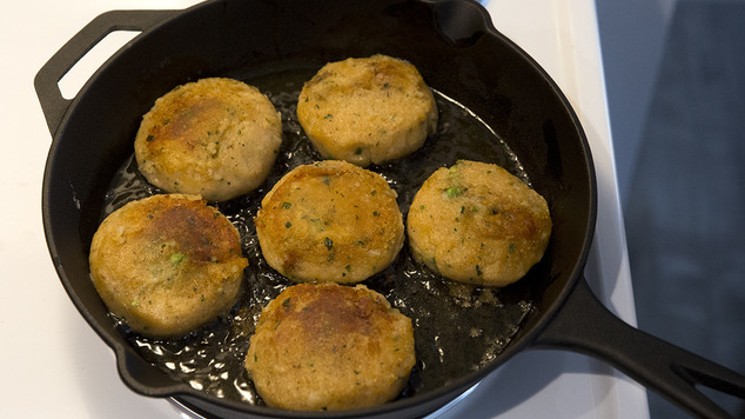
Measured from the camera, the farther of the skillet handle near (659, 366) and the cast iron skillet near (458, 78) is the cast iron skillet.
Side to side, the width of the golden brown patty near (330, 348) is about 8 centimetres.
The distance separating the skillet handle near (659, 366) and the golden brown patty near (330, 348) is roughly 15 centimetres.
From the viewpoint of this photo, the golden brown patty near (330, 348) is 56 centimetres away.
